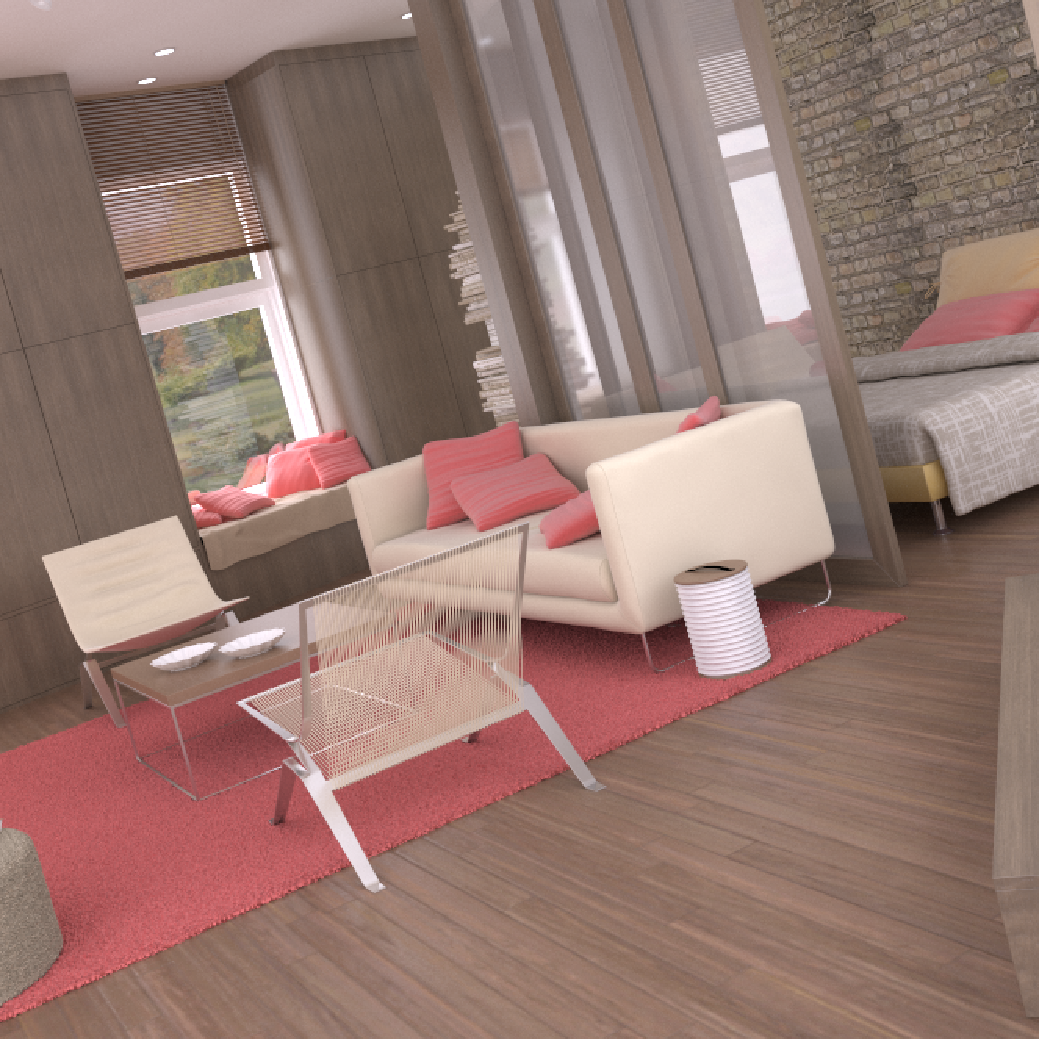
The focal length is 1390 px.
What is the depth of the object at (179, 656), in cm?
500.7
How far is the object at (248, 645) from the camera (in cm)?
490.9
